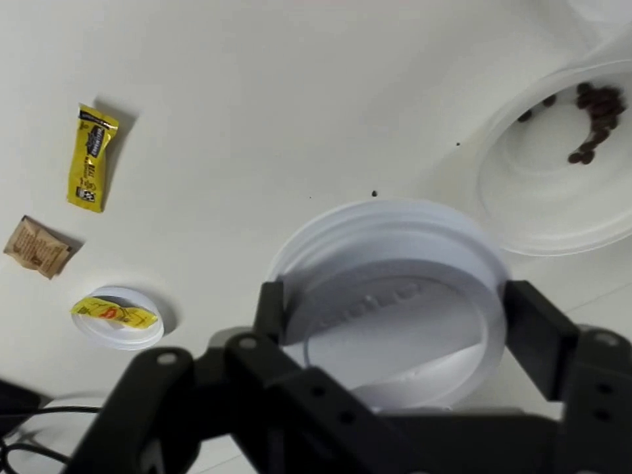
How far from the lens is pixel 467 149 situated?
1.232ft

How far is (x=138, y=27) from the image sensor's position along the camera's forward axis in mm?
309

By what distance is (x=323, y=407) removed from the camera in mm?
88

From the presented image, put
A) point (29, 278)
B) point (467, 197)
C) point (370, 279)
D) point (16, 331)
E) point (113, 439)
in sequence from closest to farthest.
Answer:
1. point (113, 439)
2. point (370, 279)
3. point (467, 197)
4. point (29, 278)
5. point (16, 331)

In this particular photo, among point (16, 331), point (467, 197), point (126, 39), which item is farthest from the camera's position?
point (16, 331)

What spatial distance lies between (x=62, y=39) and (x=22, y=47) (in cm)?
2.9

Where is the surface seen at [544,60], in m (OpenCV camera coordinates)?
(0.152, -0.118, 0.326)

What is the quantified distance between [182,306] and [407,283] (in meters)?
0.406

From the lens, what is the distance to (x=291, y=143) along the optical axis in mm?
371

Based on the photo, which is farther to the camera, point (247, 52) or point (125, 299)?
point (125, 299)

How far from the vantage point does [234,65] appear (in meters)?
0.328

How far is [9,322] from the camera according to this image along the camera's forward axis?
530 mm

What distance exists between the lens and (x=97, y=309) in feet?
1.607

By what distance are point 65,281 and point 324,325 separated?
1.362 feet

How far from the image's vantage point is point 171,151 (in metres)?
0.375

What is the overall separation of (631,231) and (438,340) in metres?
0.276

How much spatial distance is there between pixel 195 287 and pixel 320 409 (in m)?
0.423

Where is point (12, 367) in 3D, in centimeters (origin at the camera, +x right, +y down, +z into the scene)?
(-37.7, 16.2, 59.2)

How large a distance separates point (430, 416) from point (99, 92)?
0.330 meters

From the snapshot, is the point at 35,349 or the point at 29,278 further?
the point at 35,349

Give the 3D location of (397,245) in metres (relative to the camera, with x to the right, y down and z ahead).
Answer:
(0.025, 0.003, 0.147)

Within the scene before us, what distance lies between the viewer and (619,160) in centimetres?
36.4
